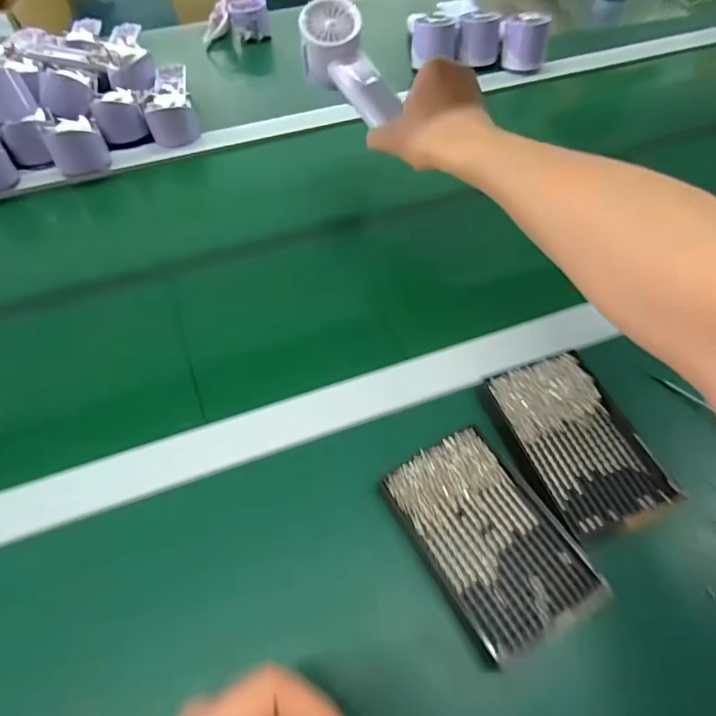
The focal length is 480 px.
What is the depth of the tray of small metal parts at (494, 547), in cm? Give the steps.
Edges: (434, 444), (553, 631)
Real size ≈ 15.5 cm
Apparent size = √((553 − 434)² + (631 − 444)²) = 222 px
Distance from the camera = focal length × real size / apparent size = 480 × 15.5 / 222 = 33.5 cm
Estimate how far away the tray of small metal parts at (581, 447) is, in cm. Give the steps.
Edges: (513, 369), (631, 527)
Real size ≈ 15.0 cm
Apparent size = √((631 − 513)² + (527 − 369)²) = 197 px
Distance from the camera = focal length × real size / apparent size = 480 × 15.0 / 197 = 36.5 cm
